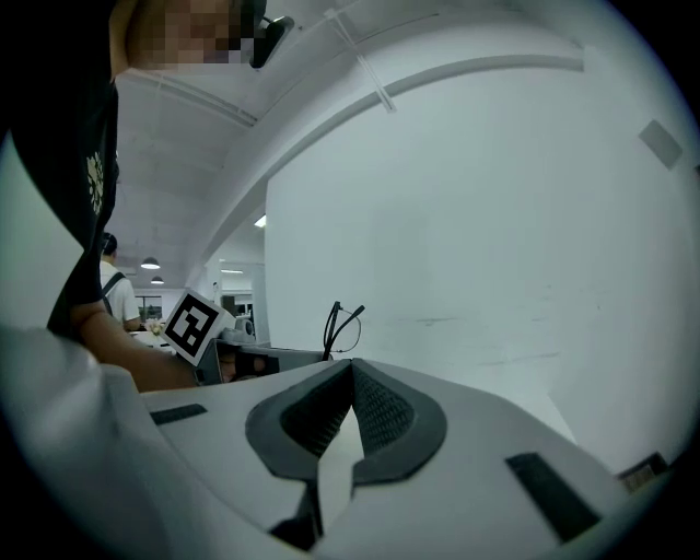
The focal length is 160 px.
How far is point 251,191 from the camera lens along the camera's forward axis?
1.264m

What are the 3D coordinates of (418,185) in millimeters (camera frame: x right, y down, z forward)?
(240, -340, 536)

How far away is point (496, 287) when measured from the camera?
0.400 m

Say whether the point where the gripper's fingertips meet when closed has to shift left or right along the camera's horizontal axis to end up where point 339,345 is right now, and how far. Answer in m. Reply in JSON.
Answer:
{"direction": "left", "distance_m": 0.052}

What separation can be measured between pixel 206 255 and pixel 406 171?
361.0cm

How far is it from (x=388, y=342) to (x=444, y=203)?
1.735ft

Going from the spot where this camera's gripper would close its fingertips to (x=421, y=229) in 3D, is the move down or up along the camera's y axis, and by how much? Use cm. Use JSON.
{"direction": "up", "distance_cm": 22.2}

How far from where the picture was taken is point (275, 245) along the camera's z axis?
3.350 feet

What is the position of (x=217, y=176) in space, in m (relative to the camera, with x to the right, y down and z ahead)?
(-2.539, -1.902, 2.278)

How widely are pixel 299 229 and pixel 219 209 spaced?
6.594ft

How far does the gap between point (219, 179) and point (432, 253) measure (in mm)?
3446

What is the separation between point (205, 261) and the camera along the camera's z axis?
289.0 cm

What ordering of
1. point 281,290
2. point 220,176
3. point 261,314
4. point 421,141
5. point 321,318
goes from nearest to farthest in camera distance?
point 421,141, point 321,318, point 281,290, point 220,176, point 261,314

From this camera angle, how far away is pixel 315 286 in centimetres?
79.3

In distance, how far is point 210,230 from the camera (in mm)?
2063

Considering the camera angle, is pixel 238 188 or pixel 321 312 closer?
pixel 321 312

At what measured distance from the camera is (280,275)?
3.184 ft

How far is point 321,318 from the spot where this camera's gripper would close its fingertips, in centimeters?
69.3

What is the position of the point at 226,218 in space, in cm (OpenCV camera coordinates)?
(-146.4, -69.9, 158.7)

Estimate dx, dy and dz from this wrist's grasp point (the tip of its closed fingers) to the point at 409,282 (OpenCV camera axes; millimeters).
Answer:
(202, -37, 443)

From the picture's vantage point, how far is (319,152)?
83.5 centimetres

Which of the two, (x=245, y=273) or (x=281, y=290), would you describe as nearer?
(x=281, y=290)

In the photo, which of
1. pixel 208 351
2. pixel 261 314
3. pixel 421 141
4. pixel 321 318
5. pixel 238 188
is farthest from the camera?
pixel 261 314

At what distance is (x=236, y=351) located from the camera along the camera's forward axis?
0.449 ft

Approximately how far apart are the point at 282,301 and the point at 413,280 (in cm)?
76.2

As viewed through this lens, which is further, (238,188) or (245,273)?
(245,273)

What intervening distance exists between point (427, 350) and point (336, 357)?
0.404 m
